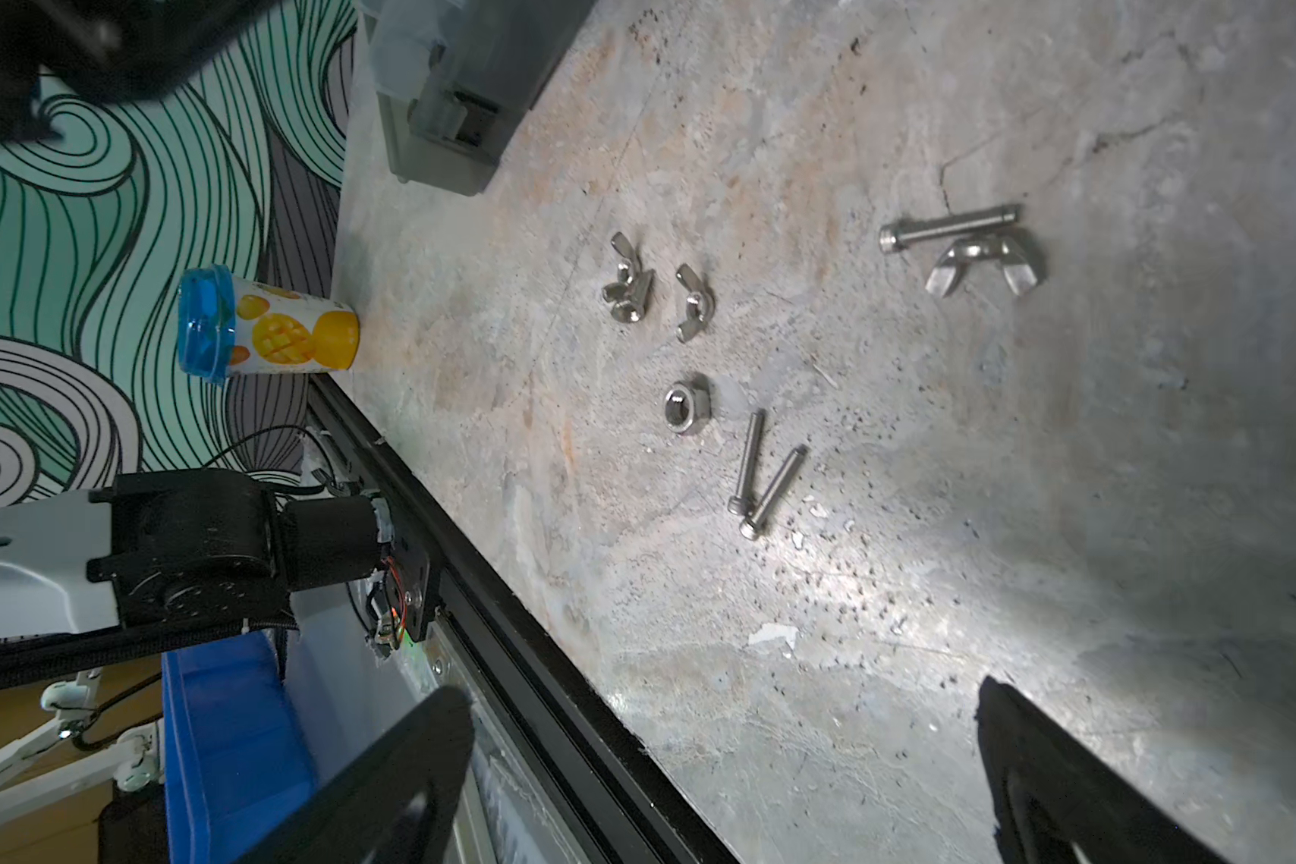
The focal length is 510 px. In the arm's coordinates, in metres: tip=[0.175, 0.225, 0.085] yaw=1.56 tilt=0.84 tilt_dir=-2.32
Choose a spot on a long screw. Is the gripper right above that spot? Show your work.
Long screw: at (756, 521)
Going straight down, the gripper lands at: (885, 613)
Offset right in the image: about -0.045 m
Offset up in the image: about 0.024 m
Image right, in the arm's axes = (cos(yaw), sin(yaw)) = (cos(1.56), sin(1.56)) = (0.011, 1.000)
Image up, in the arm's axes = (-sin(yaw), cos(yaw)) = (-1.000, 0.011)
Move = offset right * image right + offset up * image up = -0.045 * (0.011, 1.000) + 0.024 * (-1.000, 0.011) = (-0.024, -0.045) m
New position = tip + move = (0.175, 0.225) + (-0.024, -0.045) = (0.151, 0.180) m
Distance to move = sqrt((-0.024)^2 + (-0.045)^2) = 0.051 m
Lined up (within 0.02 m)? 0.051 >= 0.02, so no
